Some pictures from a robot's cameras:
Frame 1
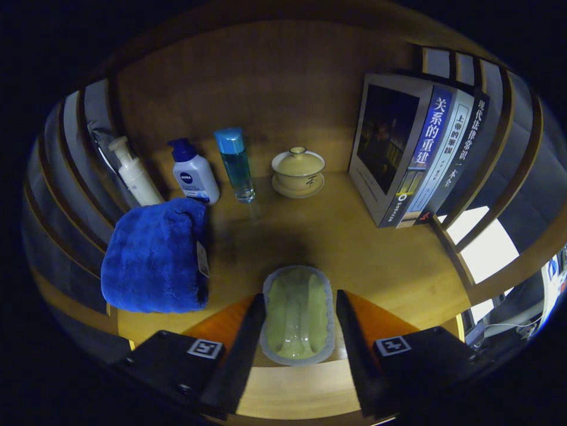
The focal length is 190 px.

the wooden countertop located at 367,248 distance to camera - 0.25 m
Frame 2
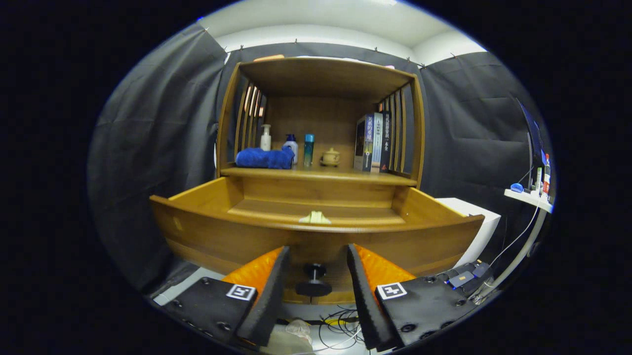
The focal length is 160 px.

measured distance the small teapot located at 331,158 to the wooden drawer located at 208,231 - 0.56 m
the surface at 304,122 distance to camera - 0.68 m
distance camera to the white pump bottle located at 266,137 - 0.62 m
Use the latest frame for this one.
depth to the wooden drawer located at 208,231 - 0.15 m
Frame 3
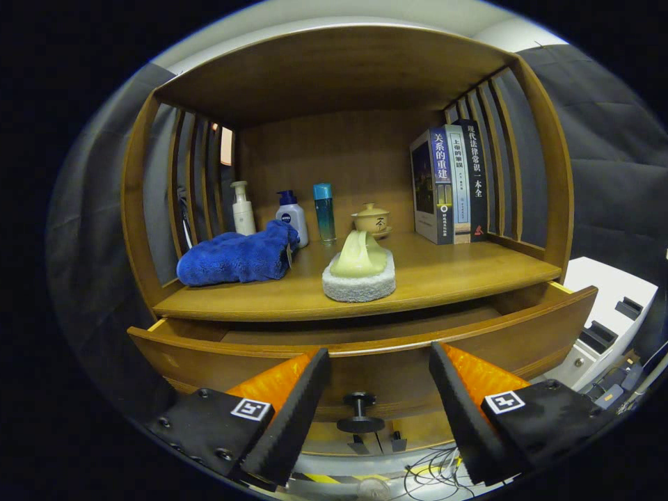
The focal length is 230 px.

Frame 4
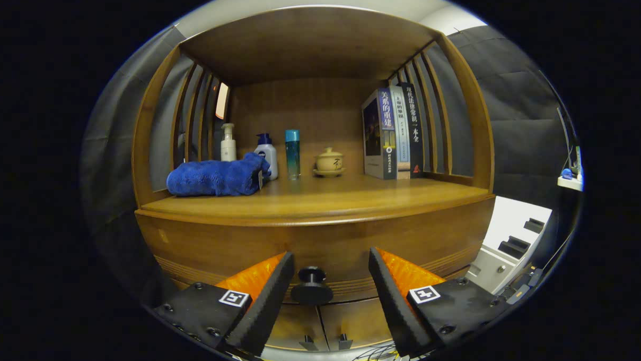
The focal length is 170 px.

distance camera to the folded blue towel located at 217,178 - 0.23 m
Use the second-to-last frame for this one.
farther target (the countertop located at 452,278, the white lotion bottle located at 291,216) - The white lotion bottle
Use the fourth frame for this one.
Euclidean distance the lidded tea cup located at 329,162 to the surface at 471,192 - 0.33 m
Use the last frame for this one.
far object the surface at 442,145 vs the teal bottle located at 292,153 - The teal bottle located at 292,153
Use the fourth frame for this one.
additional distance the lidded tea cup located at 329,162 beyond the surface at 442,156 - 0.13 m
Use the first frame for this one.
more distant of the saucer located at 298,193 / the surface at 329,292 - The saucer located at 298,193
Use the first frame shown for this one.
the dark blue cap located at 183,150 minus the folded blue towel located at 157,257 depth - 0.05 m
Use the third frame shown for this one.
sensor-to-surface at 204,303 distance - 0.24 m
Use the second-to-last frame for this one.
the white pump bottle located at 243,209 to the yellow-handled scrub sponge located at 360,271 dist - 0.36 m
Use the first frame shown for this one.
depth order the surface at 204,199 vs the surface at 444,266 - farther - The surface at 204,199
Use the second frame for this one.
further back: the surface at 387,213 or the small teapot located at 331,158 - The small teapot located at 331,158
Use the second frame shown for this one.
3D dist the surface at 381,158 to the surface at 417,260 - 0.47 m
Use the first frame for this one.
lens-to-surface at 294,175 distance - 0.28 m
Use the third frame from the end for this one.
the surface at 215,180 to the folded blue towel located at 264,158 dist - 0.16 m
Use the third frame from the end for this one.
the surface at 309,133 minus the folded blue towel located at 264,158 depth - 0.26 m
